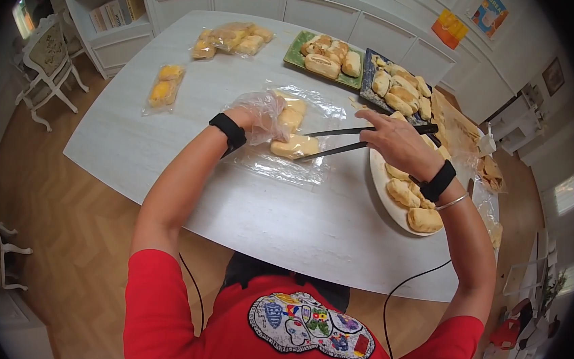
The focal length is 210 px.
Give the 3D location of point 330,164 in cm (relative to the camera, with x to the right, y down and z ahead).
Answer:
(9.4, -3.4, 44.3)

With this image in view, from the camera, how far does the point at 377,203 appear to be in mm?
437

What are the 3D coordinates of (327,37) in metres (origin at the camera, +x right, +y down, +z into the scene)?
(0.139, -0.469, 0.560)

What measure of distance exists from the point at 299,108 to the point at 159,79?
37.6 centimetres

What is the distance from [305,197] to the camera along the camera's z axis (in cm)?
41.3

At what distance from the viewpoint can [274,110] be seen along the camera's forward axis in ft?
1.175

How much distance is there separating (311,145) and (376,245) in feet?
0.843

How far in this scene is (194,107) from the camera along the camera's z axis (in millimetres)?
430

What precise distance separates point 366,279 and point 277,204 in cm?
24.5

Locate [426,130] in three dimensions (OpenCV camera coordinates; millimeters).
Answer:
(230, -82, 278)

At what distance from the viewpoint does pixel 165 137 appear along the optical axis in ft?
1.313

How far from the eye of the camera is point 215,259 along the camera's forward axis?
973 mm

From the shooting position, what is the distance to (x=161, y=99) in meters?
0.408

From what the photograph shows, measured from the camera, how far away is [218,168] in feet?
1.298

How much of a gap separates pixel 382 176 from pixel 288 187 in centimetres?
22.0

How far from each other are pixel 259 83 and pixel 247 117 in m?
0.233

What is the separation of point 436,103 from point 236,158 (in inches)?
29.57

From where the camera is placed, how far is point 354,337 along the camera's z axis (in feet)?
0.687
